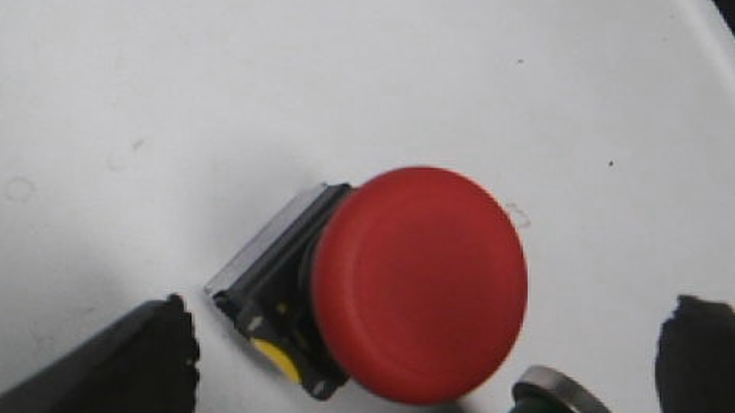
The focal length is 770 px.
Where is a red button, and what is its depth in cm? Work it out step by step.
Pixel: (418, 270)
Opposite edges: (419, 168), (419, 402)
Size in pixels = 402 - 168 = 234 px
Physical size ≈ 3.8 cm
Depth = focal length × physical size / size in pixels = 770 × 3.8 / 234 = 12.5 cm
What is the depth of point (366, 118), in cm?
20.7
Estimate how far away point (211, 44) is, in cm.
19.0
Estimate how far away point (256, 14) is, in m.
0.197
